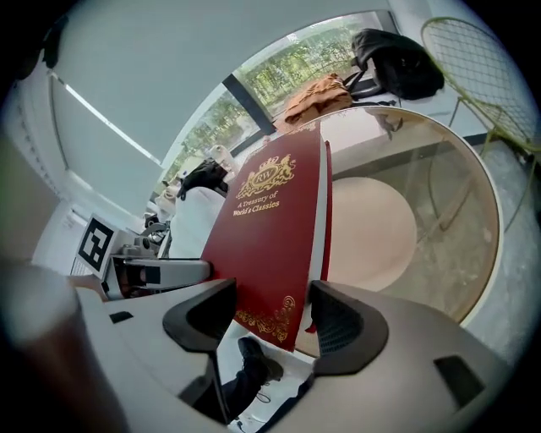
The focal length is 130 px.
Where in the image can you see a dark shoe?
(260,357)

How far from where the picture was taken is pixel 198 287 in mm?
63

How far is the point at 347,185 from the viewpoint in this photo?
1.536 ft

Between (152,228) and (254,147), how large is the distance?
1.361 m

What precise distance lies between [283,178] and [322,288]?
95mm

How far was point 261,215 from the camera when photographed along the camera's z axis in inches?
4.49

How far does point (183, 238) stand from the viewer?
81.6 cm

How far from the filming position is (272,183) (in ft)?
0.394

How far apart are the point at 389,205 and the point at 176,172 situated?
1483 mm

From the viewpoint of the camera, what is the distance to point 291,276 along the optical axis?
0.266 ft

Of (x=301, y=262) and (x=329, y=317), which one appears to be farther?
(x=301, y=262)

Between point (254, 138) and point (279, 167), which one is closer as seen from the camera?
point (279, 167)

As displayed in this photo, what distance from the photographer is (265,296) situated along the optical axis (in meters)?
0.085

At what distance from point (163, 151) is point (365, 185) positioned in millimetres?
1270

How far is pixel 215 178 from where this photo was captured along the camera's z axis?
0.723m

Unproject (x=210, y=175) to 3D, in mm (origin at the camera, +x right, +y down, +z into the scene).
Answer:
(-346, -249, 677)

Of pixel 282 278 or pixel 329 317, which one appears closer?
pixel 329 317

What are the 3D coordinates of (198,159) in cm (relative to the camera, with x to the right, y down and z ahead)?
(-72.1, -59.5, 111.8)
